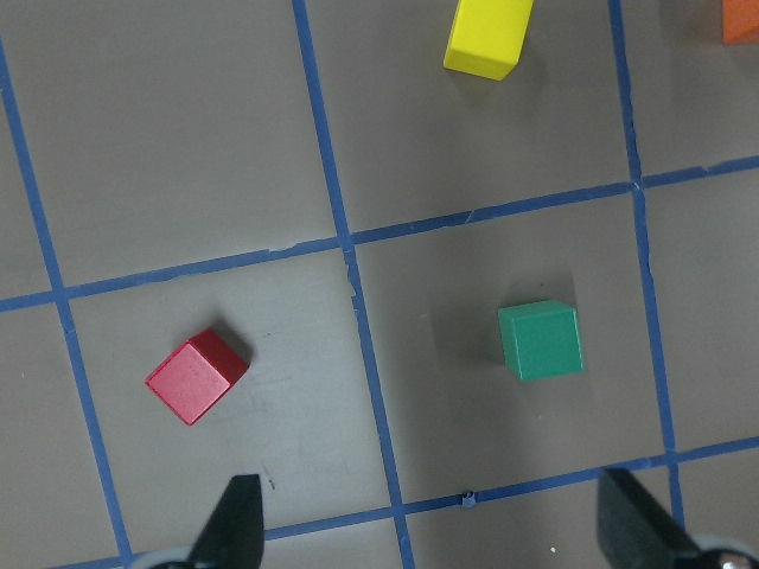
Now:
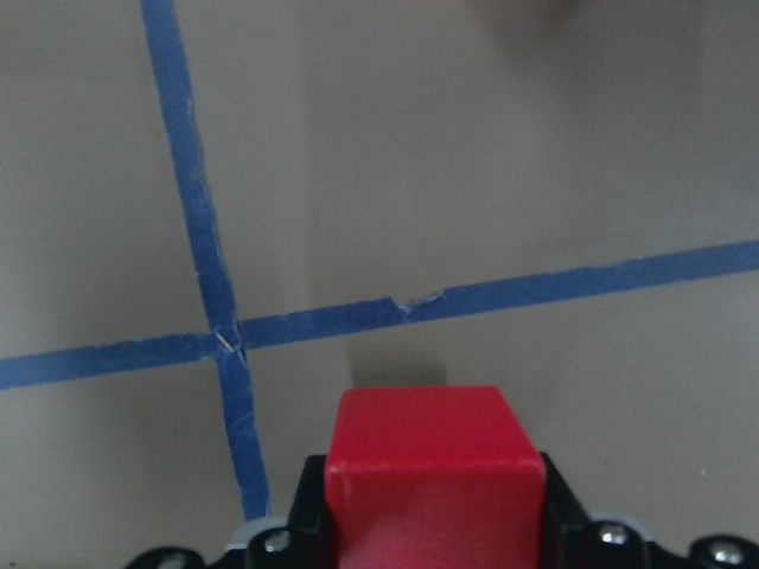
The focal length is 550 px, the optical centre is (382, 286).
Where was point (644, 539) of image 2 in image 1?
on the gripper
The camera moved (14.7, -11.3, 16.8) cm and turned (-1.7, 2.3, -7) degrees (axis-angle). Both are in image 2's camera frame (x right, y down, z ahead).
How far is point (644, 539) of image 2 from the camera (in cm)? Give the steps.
Same point in image 1: it moves with the camera, so can't triangulate
Depth ~ 12.0 cm
